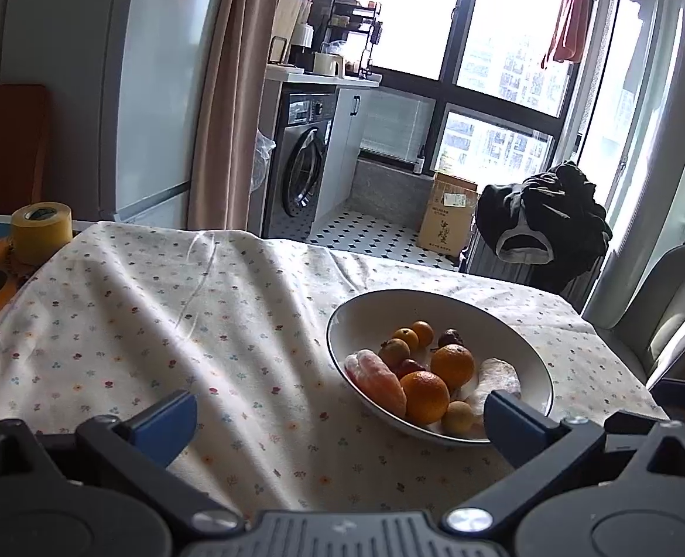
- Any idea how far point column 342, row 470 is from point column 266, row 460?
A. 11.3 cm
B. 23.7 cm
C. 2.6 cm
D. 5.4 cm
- D.
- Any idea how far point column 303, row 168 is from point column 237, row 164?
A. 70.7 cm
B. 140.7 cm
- A.
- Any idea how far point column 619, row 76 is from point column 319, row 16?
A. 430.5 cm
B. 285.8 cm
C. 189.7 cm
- C.
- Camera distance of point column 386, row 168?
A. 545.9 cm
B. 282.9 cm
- B.
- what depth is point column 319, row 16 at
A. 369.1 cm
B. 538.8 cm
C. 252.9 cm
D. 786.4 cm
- C.
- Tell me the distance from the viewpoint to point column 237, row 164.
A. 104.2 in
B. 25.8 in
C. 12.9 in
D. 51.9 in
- D.
